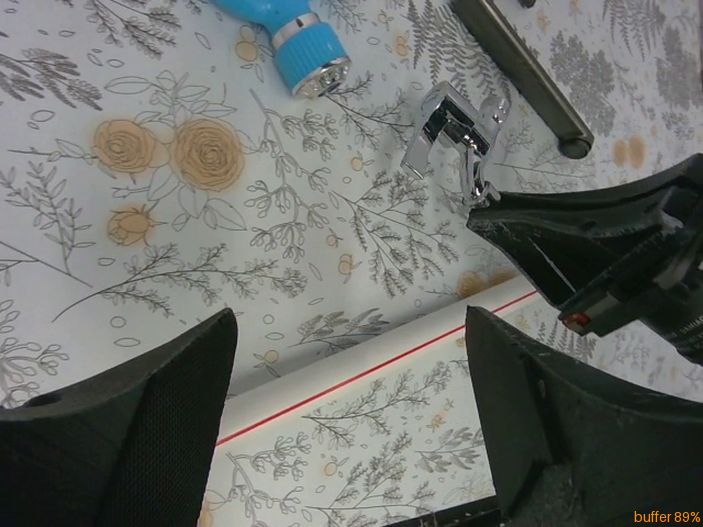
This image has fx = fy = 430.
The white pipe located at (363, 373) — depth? 10.2 inches
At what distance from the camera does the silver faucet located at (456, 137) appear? 10.4 inches
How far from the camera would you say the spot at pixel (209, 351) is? 4.8 inches
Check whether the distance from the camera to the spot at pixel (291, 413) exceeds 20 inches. Nope
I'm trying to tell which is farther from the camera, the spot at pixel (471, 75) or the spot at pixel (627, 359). The spot at pixel (627, 359)
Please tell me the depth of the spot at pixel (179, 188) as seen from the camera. 8.9 inches
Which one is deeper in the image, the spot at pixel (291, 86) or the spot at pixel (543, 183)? The spot at pixel (543, 183)
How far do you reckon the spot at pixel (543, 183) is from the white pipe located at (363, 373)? 10.3 inches
